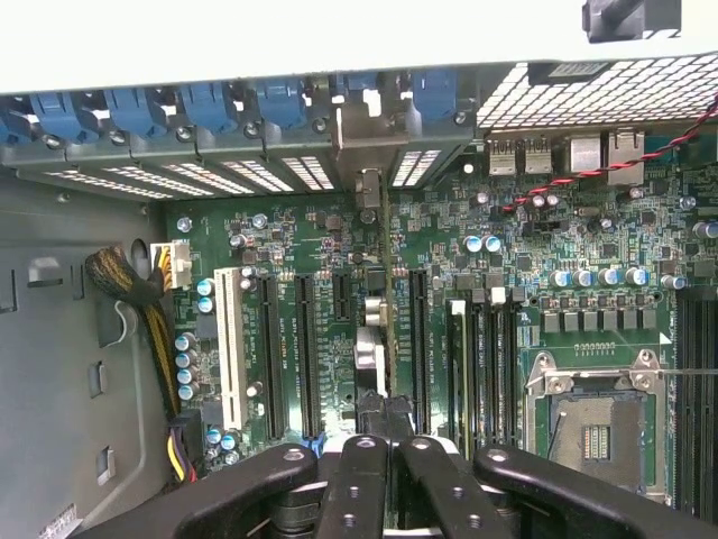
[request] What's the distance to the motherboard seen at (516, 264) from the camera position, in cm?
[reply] about 23.9 cm
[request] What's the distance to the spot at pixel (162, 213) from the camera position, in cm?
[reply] about 24.4 cm
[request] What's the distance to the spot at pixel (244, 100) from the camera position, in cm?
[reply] about 12.6 cm
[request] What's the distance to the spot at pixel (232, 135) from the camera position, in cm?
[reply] about 13.1 cm
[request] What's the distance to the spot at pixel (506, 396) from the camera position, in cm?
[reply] about 24.2 cm
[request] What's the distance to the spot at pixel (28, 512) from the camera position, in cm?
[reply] about 15.0 cm
